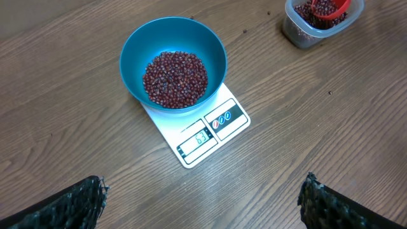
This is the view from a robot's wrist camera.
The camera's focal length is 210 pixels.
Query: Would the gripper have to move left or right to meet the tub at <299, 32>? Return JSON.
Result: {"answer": "right"}
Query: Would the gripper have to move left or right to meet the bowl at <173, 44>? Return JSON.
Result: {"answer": "left"}
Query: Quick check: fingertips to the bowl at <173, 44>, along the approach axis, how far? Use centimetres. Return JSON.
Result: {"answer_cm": 33.7}
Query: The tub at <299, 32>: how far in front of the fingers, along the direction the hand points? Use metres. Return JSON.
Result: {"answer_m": 0.388}
